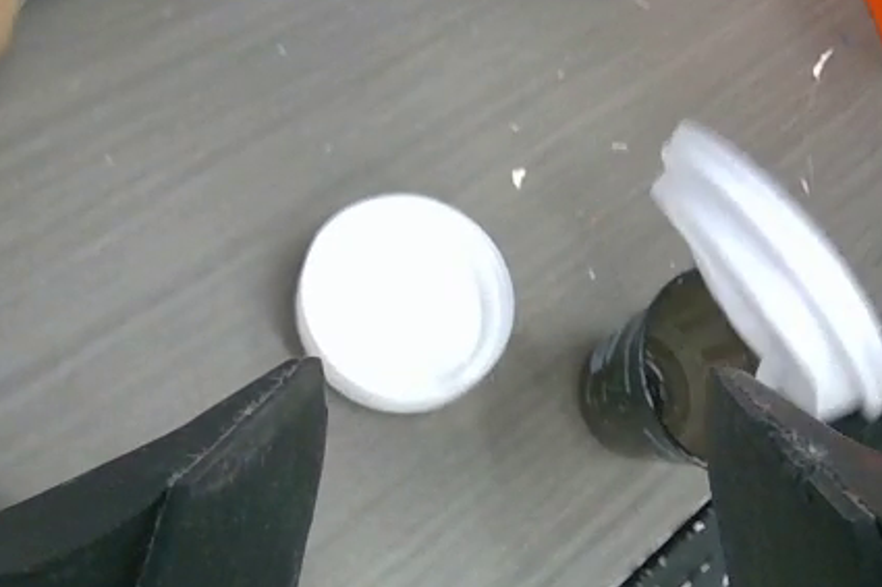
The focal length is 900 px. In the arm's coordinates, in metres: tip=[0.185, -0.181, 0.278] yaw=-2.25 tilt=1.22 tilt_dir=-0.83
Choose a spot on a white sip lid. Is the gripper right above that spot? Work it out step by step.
White sip lid: at (781, 283)
Spot straight below the gripper: (294, 498)
Offset right in the image ~ 0.076 m
Offset up in the image ~ 0.033 m
Image right, in the arm's axes = (cos(yaw), sin(yaw)) = (cos(-2.25), sin(-2.25)) = (-0.628, -0.778)
Image up, in the arm's axes = (-sin(yaw), cos(yaw)) = (0.778, -0.628)
Move = offset right * image right + offset up * image up = 0.076 * (-0.628, -0.778) + 0.033 * (0.778, -0.628) = (-0.022, -0.080) m
New position = tip + move = (0.185, -0.181) + (-0.022, -0.080) = (0.163, -0.261) m
Length of the move = sqrt((-0.022)**2 + (-0.080)**2) = 0.083 m
Lined up (within 0.02 m)? 0.083 >= 0.02, so no
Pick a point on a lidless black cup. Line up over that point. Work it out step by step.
Lidless black cup: at (646, 372)
Spot straight below the gripper: (294, 498)
Offset right in the image ~ 0.127 m
Offset up in the image ~ 0.047 m
Image right, in the arm's axes = (cos(yaw), sin(yaw)) = (cos(-2.25), sin(-2.25)) = (-0.628, -0.778)
Image up, in the arm's axes = (-sin(yaw), cos(yaw)) = (0.778, -0.628)
Move = offset right * image right + offset up * image up = 0.127 * (-0.628, -0.778) + 0.047 * (0.778, -0.628) = (-0.043, -0.128) m
New position = tip + move = (0.185, -0.181) + (-0.043, -0.128) = (0.142, -0.309) m
Length of the move = sqrt((-0.043)**2 + (-0.128)**2) = 0.135 m
Lined up before moving (within 0.02 m)? 0.135 >= 0.02, so no
